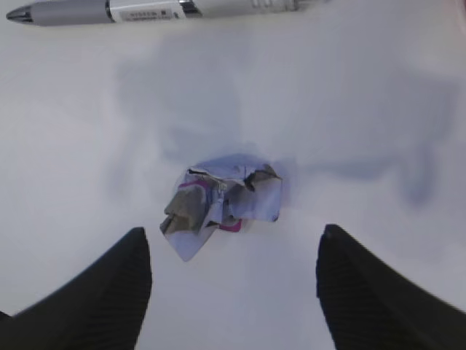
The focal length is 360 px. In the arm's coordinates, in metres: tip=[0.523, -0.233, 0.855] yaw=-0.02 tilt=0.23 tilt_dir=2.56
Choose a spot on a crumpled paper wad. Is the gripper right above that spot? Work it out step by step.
Crumpled paper wad: at (219, 205)
Going straight down, the gripper lands at: (246, 191)
Error right in the picture ≈ -0.011 m
Error up in the picture ≈ -0.004 m
Picture right, in the arm's axes = (cos(yaw), sin(yaw)) = (cos(-0.02), sin(-0.02)) = (1.000, -0.020)
Picture up, in the arm's axes = (-sin(yaw), cos(yaw)) = (0.020, 1.000)
Move = error right · picture right + error up · picture up = -0.011 · (1.000, -0.020) + (-0.004) · (0.020, 1.000) = (-0.011, -0.004) m
Goal = tip + move = (0.523, -0.233) + (-0.011, -0.004) = (0.512, -0.237) m
Distance to move = √((-0.011)² + (-0.004)²) = 0.012 m
Lined up (within 0.02 m)? 0.012 < 0.02, so yes
